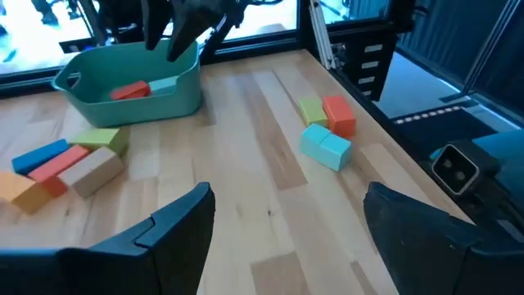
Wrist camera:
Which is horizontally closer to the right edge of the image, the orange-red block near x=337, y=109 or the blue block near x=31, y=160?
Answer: The orange-red block.
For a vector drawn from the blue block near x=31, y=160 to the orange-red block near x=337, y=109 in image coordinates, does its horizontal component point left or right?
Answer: Right.
